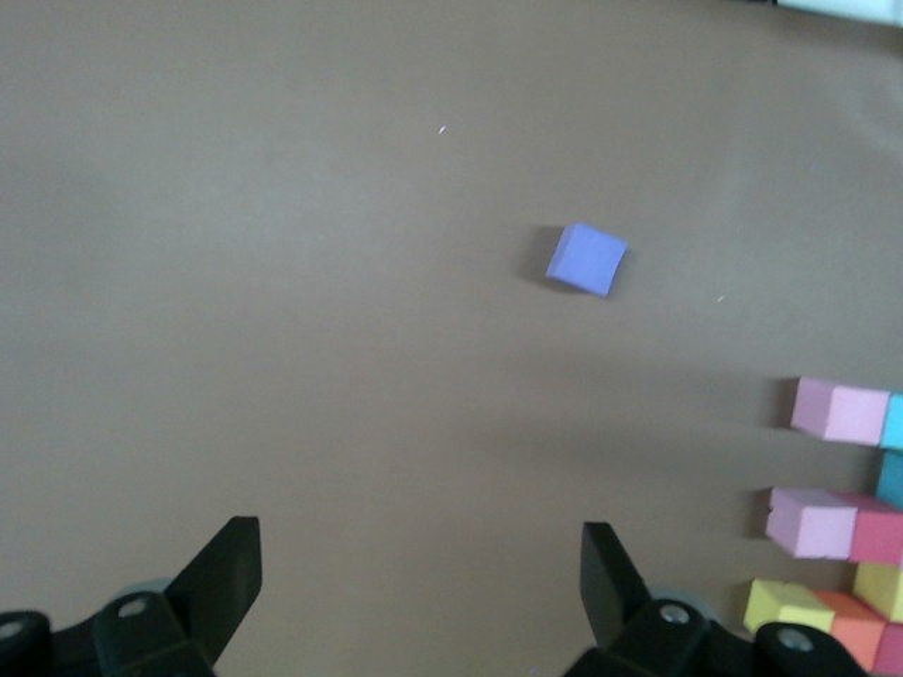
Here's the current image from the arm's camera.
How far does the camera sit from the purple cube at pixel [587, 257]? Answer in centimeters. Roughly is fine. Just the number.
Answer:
57
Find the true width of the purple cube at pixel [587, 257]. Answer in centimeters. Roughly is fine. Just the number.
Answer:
6
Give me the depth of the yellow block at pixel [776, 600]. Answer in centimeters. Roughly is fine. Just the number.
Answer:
64
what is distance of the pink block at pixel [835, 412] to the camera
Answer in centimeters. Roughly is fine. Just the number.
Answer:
59
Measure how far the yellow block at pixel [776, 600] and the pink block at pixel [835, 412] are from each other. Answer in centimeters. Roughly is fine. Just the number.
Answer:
23
